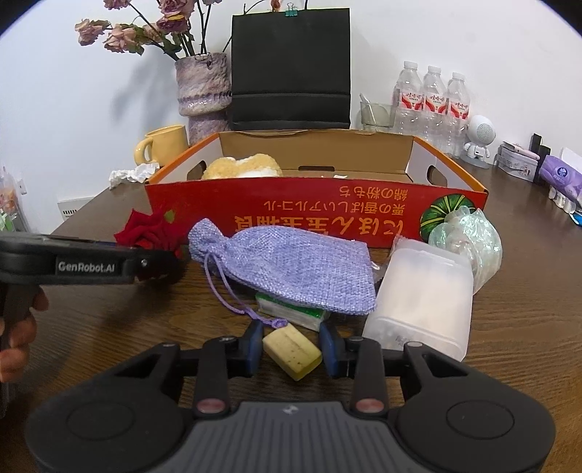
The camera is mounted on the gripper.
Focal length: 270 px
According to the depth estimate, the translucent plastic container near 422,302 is 5.7 inches from the camera.
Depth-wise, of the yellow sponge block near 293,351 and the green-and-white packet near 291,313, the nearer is the yellow sponge block.
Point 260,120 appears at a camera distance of 20.9 inches.
